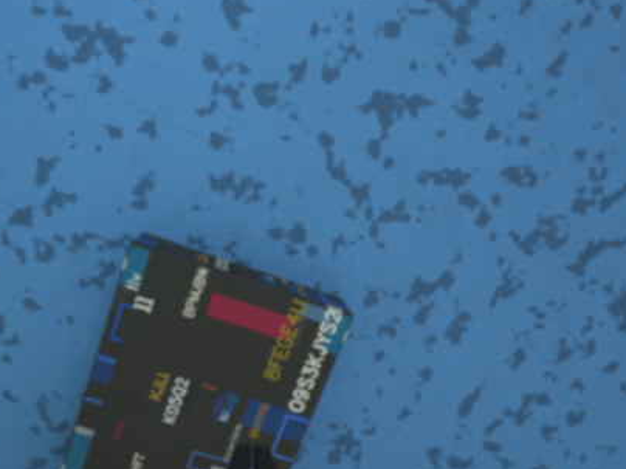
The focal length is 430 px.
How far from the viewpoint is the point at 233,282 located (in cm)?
16.4

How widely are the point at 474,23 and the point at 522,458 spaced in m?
0.202

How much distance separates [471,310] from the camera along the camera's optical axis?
209 millimetres

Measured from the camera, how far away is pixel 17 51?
0.517 feet

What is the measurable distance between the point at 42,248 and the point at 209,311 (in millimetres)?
81

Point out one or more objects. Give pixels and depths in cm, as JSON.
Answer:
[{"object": "box", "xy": [191, 393], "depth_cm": 16.9}]

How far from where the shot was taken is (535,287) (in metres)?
0.212

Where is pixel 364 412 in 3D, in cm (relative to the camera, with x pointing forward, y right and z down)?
(21.0, 2.3, 8.5)

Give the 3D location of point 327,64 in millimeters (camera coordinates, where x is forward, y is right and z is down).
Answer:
(179, 5, -69)

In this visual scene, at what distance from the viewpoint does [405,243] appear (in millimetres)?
198

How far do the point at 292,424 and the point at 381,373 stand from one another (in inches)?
2.03

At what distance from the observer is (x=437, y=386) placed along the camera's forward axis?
213 mm

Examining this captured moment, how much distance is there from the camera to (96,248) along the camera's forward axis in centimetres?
17.6

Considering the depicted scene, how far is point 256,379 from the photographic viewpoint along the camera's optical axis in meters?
0.172
